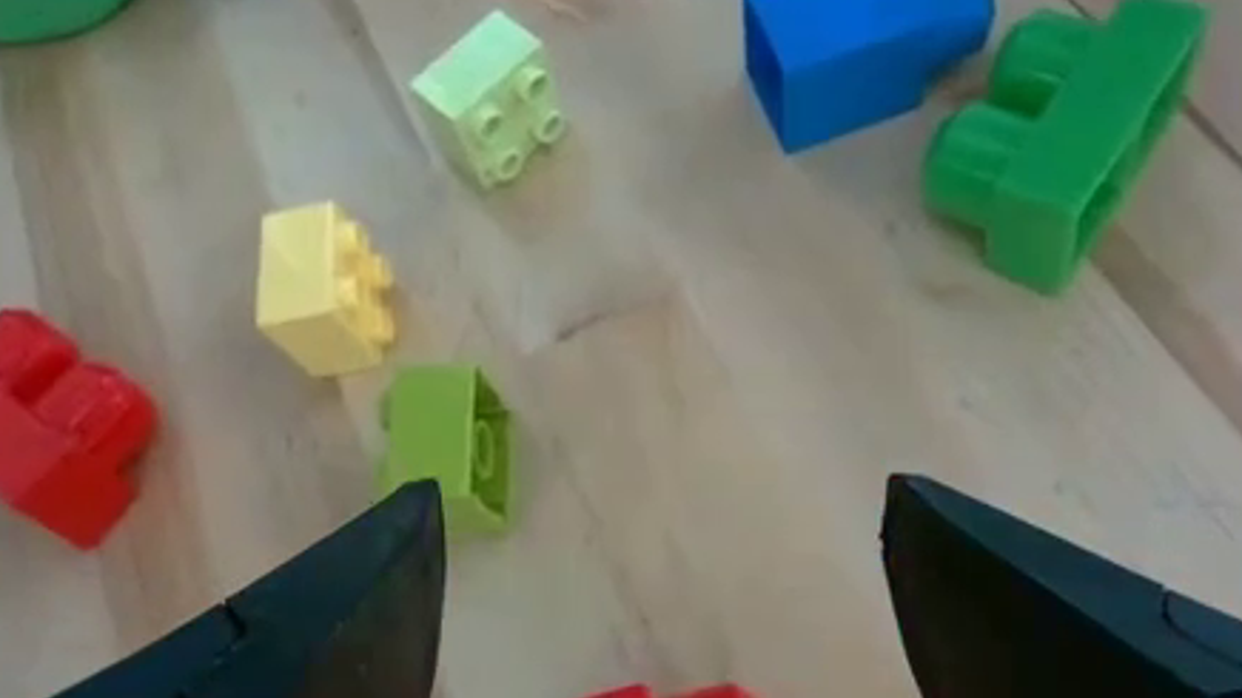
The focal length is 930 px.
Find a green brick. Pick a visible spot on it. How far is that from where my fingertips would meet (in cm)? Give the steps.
Where the fingertips would meet: pixel (690, 531), depth ≈ 10.9 cm
Green brick: pixel (1066, 129), depth ≈ 19.8 cm
Ahead = object depth − fingertip depth = 19.8 − 10.9 = 8.9 cm
Right of the fingertips ≈ 9.0 cm
Down from the fingertips ≈ -7.1 cm
Straight-line distance = √(ahead² + right² + down²) = √(8.9² + 9.0² + (-7.1)²) = 14.5 cm
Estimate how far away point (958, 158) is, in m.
0.21
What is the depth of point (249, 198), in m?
0.28
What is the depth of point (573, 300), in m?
0.24
